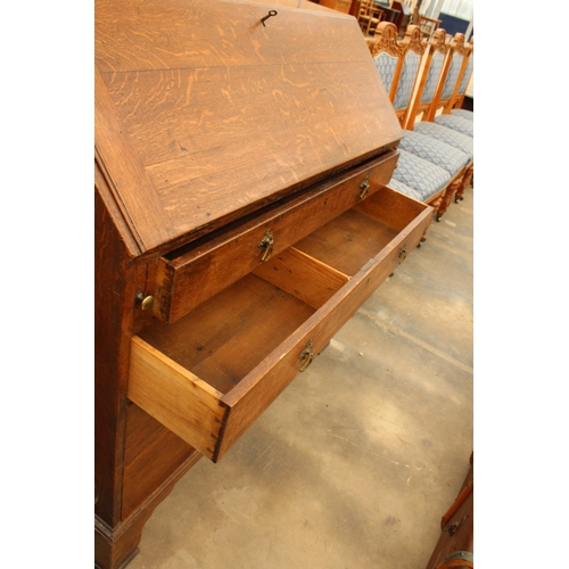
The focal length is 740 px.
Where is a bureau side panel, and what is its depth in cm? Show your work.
Location: (108, 363)
Endpoints: (97, 192), (110, 525)
Span in the image = sqrt((110 - 97)^2 + (525 - 192)^2) = 333 px
Physical span ≈ 58.2 cm
Distance = focal length * physical span / span in the image = 740 * 58.2 / 333 = 129.3 cm
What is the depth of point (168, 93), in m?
1.275
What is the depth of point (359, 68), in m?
1.827
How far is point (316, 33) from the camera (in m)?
1.693
